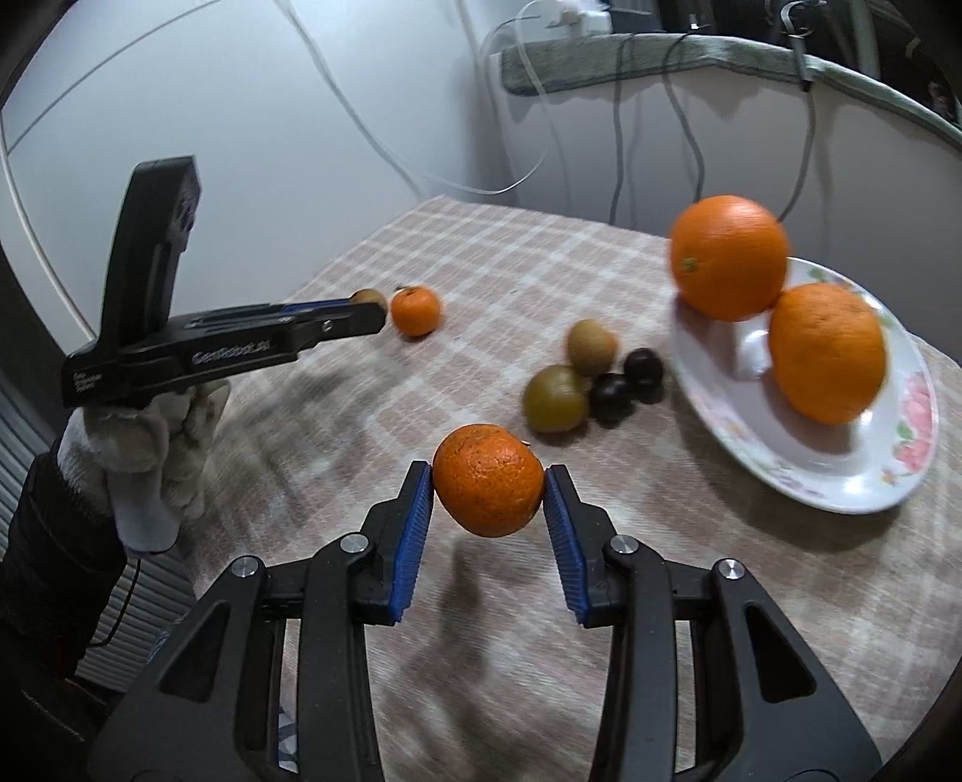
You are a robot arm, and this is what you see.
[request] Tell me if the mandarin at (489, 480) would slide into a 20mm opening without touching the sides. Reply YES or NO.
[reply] NO
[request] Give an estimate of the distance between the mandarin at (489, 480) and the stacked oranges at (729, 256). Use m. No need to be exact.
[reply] roughly 0.14m
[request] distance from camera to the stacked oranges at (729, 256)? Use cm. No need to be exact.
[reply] roughly 13cm
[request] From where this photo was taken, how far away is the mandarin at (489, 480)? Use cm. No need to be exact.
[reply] roughly 10cm
